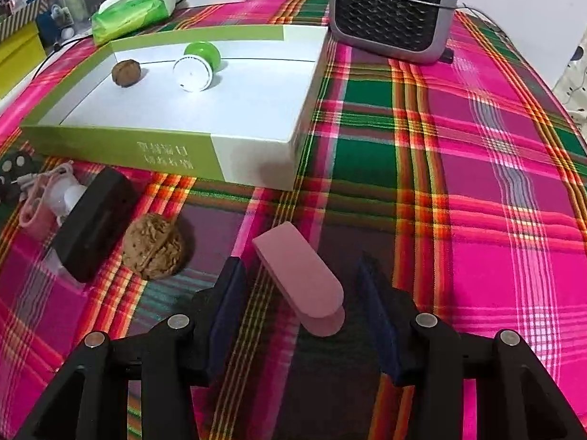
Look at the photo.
The green-and-white round gadget remains still. In the picture, must the black box seen at x=94, y=222 travel down or up to get to it?
Up
Which way does the green-and-white round gadget need to move relative to the camera to reach the pink clip, farther or closer?
Closer
Would the black box seen at x=94, y=222 have to shift to the right or to the left to be centred horizontally in the shot?
Right
Looking from the green-walled white tray seen at x=168, y=153 in the image, is the black box seen at x=94, y=222 up or down?
Down
